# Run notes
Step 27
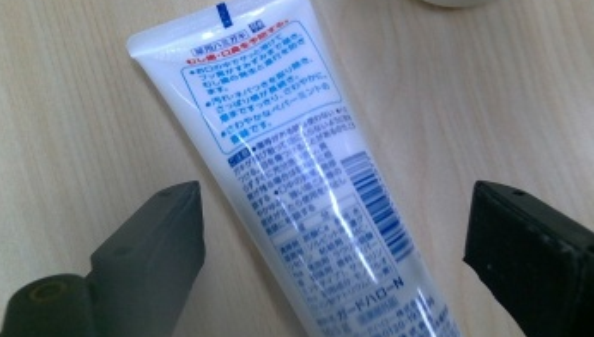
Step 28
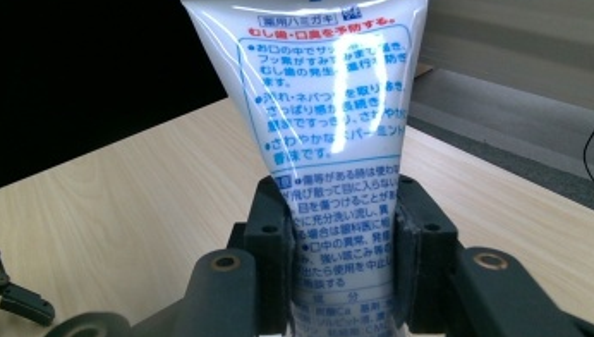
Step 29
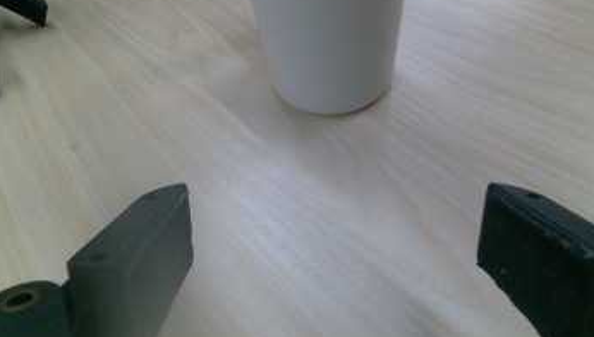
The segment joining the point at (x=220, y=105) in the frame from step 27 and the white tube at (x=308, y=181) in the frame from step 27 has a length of 4 centimetres.
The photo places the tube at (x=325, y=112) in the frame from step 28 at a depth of 8 centimetres.
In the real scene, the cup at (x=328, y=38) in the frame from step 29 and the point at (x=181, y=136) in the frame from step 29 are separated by 10 centimetres, point to point.
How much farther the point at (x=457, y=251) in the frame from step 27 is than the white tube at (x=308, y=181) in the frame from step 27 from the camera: 4 centimetres.
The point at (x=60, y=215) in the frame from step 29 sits 19 centimetres from the camera.
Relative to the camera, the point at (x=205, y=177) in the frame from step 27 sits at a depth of 13 centimetres.
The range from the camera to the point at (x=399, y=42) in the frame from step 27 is 14 centimetres.
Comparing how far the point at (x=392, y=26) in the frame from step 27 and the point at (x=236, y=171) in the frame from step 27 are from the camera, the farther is the point at (x=392, y=26) in the frame from step 27.
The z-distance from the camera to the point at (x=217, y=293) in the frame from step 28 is 6 centimetres.
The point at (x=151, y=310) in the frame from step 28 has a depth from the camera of 29 centimetres.
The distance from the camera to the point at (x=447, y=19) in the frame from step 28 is 139 centimetres.
